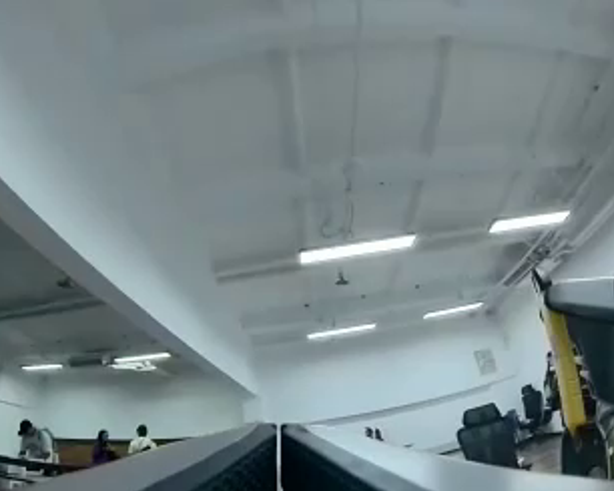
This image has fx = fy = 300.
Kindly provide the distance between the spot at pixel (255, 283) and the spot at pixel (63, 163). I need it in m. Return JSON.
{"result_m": 3.59}
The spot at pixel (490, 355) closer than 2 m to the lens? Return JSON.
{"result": false}
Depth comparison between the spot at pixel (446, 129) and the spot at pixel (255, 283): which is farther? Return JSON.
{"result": "spot at pixel (255, 283)"}
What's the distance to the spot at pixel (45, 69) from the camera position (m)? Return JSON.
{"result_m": 1.22}
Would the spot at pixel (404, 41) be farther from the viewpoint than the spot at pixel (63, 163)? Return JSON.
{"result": true}
